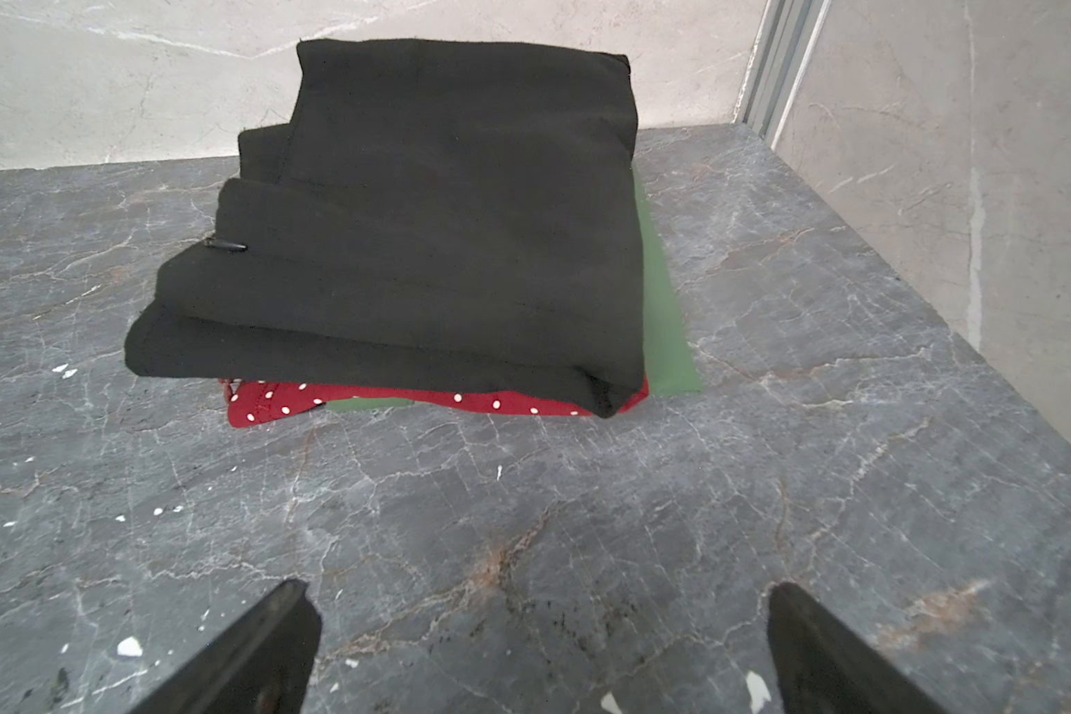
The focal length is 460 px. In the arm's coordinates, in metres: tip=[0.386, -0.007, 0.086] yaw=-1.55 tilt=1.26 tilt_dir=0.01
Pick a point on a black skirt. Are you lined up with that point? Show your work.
Black skirt: pixel (425, 223)
Where the gripper would land if lowered vertically: (543, 689)
Offset right in the picture ≈ -0.053 m
Offset up in the picture ≈ 0.142 m
Picture right, in the arm's axes = (cos(yaw), sin(yaw)) = (cos(-1.55), sin(-1.55)) = (0.021, -1.000)
Picture up, in the arm's axes = (-sin(yaw), cos(yaw)) = (1.000, 0.021)
Move = offset right × picture right + offset up × picture up = -0.053 × (0.021, -1.000) + 0.142 × (1.000, 0.021) = (0.141, 0.056) m
New position = tip + move = (0.386, -0.007) + (0.141, 0.056) = (0.527, 0.049) m
Distance to move = √(0.141² + 0.056²) = 0.152 m
Lined up (within 0.02 m)? 0.152 ≥ 0.02, so no
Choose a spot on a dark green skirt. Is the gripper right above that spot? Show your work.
Dark green skirt: pixel (669, 325)
Where the gripper would land if lowered vertically: (543, 689)
Offset right in the picture ≈ 0.067 m
Offset up in the picture ≈ 0.154 m
Picture right, in the arm's axes = (cos(yaw), sin(yaw)) = (cos(-1.55), sin(-1.55)) = (0.021, -1.000)
Picture up, in the arm's axes = (-sin(yaw), cos(yaw)) = (1.000, 0.021)
Move = offset right × picture right + offset up × picture up = 0.067 × (0.021, -1.000) + 0.154 × (1.000, 0.021) = (0.155, -0.064) m
New position = tip + move = (0.386, -0.007) + (0.155, -0.064) = (0.541, -0.071) m
Distance to move = √(0.155² + (-0.064)²) = 0.168 m
Lined up (within 0.02 m)? 0.168 ≥ 0.02, so no
